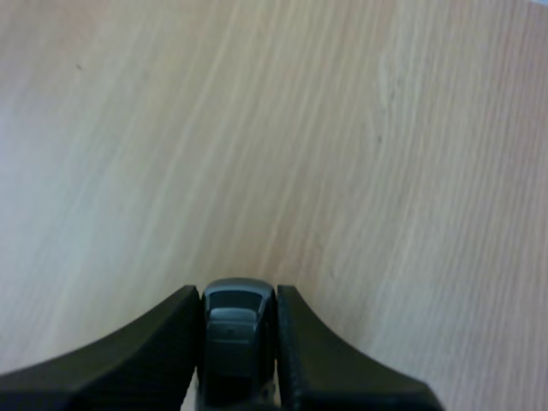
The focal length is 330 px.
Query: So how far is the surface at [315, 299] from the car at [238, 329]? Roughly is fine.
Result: 5cm.
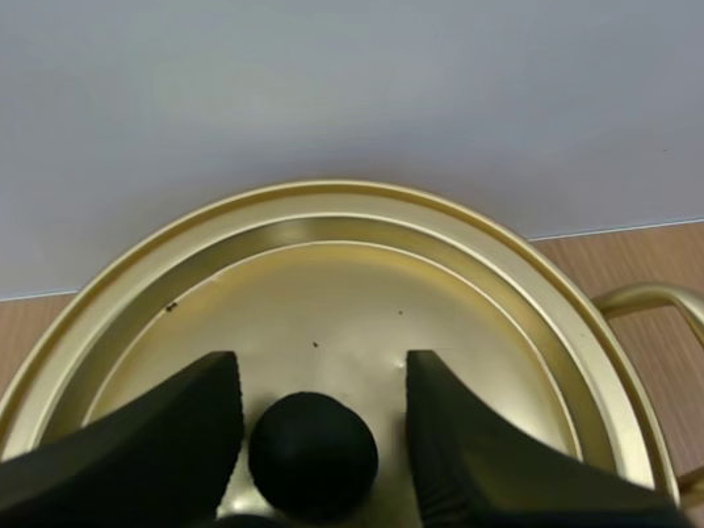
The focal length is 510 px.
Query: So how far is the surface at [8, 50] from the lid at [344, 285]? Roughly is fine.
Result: 10cm.
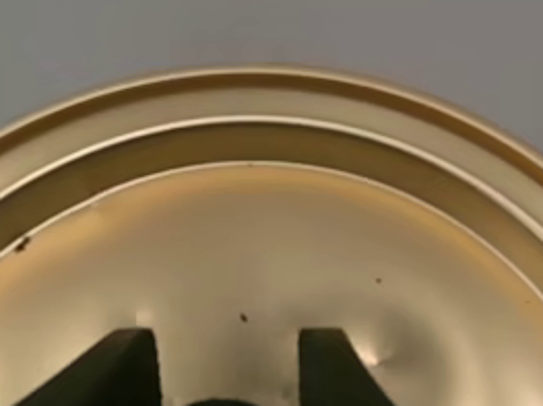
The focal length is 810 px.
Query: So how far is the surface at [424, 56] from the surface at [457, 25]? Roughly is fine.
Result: 2cm.
